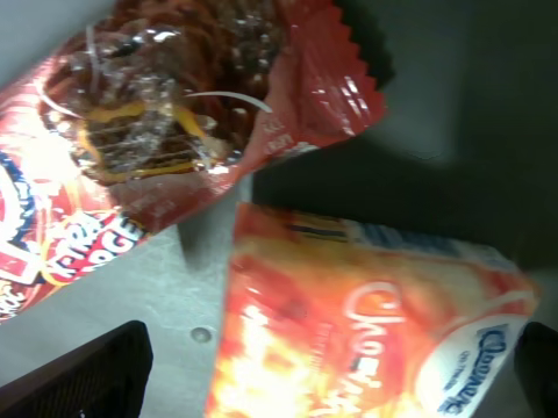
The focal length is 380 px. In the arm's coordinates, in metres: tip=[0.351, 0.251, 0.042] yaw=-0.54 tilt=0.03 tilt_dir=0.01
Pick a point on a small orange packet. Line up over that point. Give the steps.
Small orange packet: at (378, 312)
Spot straight below the gripper: (327, 343)
Offset right in the image ≈ 0.011 m
Offset up in the image ≈ 0.016 m
Image right, in the arm's axes = (cos(yaw), sin(yaw)) = (cos(-0.54), sin(-0.54)) = (0.858, -0.514)
Image up, in the arm's axes = (-sin(yaw), cos(yaw)) = (0.514, 0.858)
Move = offset right · image right + offset up · image up = 0.011 · (0.858, -0.514) + 0.016 · (0.514, 0.858) = (0.018, 0.008) m
New position = tip + move = (0.351, 0.251) + (0.018, 0.008) = (0.369, 0.259) m
Length of the move = √(0.018² + 0.008²) = 0.01970 m
Lined up to begin with (within 0.02 m)? 0.01970 < 0.02, so yes
